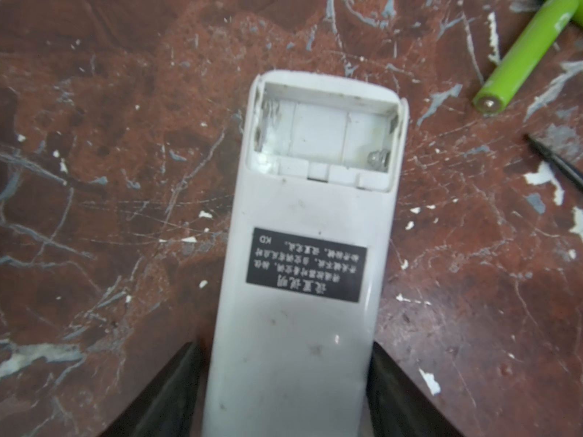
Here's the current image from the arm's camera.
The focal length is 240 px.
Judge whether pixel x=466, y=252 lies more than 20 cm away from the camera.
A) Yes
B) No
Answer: B
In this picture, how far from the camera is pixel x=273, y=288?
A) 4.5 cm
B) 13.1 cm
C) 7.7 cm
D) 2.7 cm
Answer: C
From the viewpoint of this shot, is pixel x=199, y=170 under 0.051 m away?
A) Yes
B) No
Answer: B
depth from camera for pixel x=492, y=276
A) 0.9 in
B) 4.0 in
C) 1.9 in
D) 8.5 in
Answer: B
